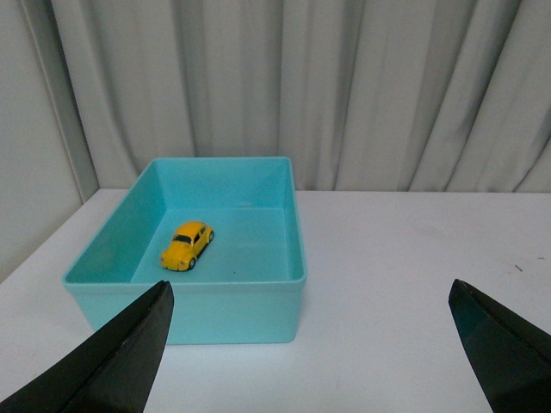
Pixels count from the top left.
camera depth of the spot at (x=202, y=236) (m) = 0.507
the spot at (x=374, y=401) range from camera (m) = 0.333
the spot at (x=342, y=101) distance to camera (m) = 0.589
more distant of the spot at (x=484, y=144) / the spot at (x=518, y=261) = spot at (x=484, y=144)
